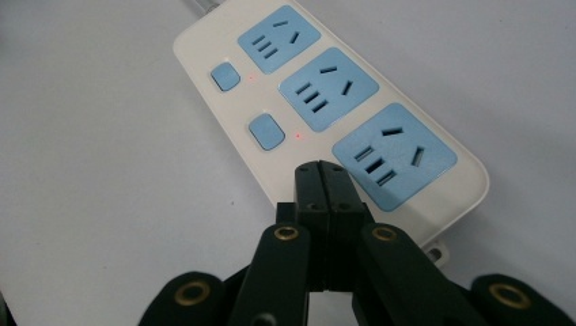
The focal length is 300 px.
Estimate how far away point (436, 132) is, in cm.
11.2
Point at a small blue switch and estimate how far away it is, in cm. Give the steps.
Location: (266, 132)
Edges: (257, 138), (276, 125)
Apparent size = √((276 − 257)² + (138 − 125)²) = 23 px
True size ≈ 1.0 cm
Depth = focal length × true size ÷ apparent size = 300 × 1.0 ÷ 23 = 13.0 cm
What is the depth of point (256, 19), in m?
0.158
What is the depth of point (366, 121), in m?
0.120
